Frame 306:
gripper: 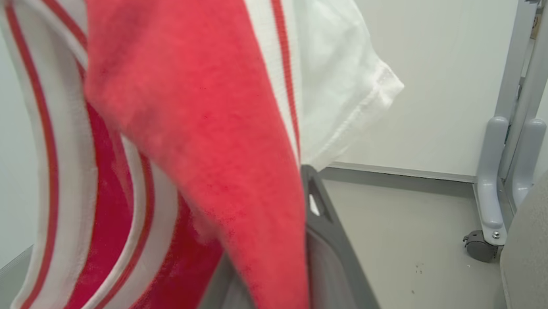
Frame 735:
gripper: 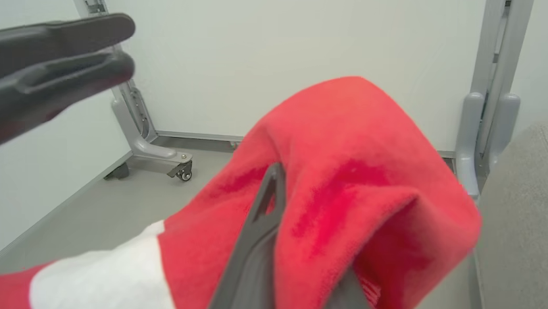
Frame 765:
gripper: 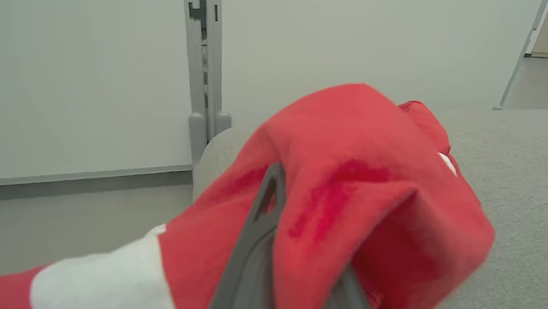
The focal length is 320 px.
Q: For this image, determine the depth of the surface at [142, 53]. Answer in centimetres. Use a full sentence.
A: From the viewpoint of this photo, the surface at [142, 53] is 74.0 centimetres away.
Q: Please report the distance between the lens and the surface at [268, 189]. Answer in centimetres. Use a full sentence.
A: Measured from the camera, the surface at [268, 189] is 9.6 centimetres away.
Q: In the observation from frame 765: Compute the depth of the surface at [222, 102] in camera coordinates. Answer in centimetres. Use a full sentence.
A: The surface at [222, 102] lies at roughly 84.4 centimetres from the camera.
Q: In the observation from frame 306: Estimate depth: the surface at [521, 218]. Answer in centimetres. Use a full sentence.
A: Measured from the camera, the surface at [521, 218] is 45.5 centimetres away.
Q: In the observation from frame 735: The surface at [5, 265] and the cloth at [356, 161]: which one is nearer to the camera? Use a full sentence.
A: Weighing the surface at [5, 265] against the cloth at [356, 161] for camera distance, the nearer is the cloth at [356, 161].
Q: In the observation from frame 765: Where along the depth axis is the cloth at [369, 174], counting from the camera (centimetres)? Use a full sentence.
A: From where the picture was taken, the cloth at [369, 174] is about 8.7 centimetres away.
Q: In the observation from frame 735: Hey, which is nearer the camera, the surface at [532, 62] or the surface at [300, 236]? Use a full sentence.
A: Between the surface at [532, 62] and the surface at [300, 236], the one closer to the camera is the surface at [300, 236].
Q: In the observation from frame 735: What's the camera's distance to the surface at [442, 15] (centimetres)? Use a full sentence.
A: The surface at [442, 15] lies at roughly 64.2 centimetres from the camera.
